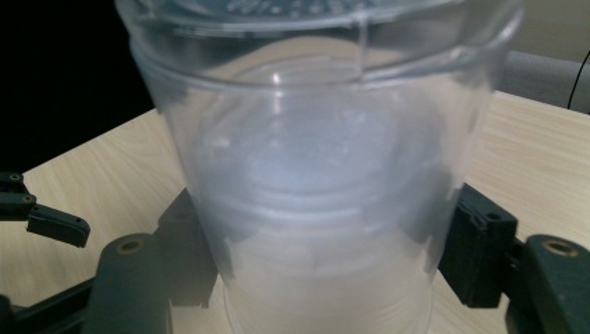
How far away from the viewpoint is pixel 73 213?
1.036 feet

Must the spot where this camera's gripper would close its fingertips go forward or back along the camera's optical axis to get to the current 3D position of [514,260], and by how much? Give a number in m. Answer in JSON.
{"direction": "back", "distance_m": 0.043}

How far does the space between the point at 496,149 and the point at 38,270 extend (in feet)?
1.47

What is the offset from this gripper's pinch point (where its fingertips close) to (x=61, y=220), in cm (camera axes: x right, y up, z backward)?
(-17.6, -3.2, -10.4)

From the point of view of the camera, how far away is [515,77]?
146.4cm

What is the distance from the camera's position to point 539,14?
1260 millimetres

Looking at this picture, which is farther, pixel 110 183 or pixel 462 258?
pixel 110 183

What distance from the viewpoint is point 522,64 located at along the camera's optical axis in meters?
1.41

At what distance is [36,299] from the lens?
24.7cm

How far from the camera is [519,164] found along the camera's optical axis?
0.28 meters

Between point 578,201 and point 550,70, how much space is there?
1486mm

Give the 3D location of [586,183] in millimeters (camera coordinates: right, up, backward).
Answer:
(253, -14, -261)

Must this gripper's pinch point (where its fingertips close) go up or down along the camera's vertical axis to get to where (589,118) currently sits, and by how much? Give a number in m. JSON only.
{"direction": "up", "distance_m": 0.057}

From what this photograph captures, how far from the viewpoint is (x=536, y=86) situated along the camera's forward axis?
141.1cm

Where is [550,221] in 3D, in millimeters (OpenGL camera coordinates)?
(203, -44, -238)

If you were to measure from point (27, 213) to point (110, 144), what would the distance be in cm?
21.1

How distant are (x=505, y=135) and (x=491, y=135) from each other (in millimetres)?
13

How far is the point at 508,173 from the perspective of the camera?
0.28 metres

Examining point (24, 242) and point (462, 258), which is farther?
point (24, 242)

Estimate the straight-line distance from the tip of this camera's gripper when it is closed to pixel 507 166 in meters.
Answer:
0.26

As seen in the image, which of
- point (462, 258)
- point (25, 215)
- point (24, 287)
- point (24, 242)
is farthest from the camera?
point (24, 242)

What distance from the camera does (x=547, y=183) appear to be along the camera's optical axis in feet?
0.87

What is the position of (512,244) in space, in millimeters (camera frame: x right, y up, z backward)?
(51, -18, -71)

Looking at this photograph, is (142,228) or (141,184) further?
(141,184)

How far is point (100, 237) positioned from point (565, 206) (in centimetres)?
40.9

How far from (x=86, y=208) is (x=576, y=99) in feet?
5.43

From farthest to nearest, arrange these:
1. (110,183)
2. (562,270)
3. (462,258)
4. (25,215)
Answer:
1. (110,183)
2. (25,215)
3. (462,258)
4. (562,270)
